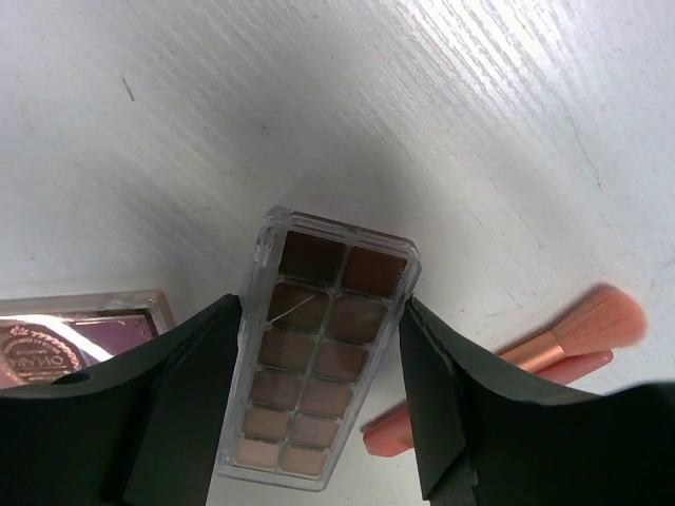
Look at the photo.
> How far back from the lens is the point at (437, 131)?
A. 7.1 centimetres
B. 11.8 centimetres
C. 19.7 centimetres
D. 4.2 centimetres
B
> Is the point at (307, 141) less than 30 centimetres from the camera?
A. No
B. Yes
B
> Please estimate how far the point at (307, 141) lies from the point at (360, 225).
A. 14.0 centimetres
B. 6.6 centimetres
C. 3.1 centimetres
C
